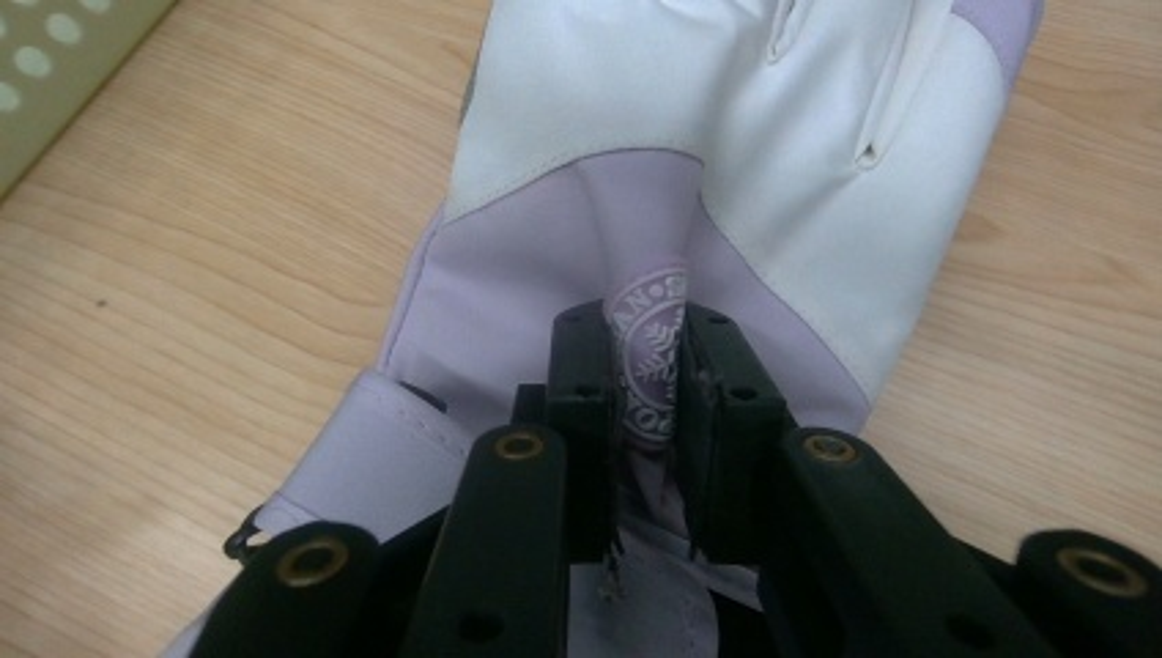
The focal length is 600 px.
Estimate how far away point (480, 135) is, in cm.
10.8
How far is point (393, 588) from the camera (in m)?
0.061
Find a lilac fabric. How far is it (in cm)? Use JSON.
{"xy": [1015, 34], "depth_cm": 11.4}
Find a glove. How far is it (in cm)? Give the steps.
Pixel: (719, 154)
Endpoints: (452, 173), (886, 373)
Size in the image = √((886 − 452)² + (373 − 173)²) = 478 px
True size ≈ 9.4 cm
Distance from the camera = focal length × true size ÷ size in the image = 600 × 9.4 ÷ 478 = 11.8 cm
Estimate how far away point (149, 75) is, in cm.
21.6
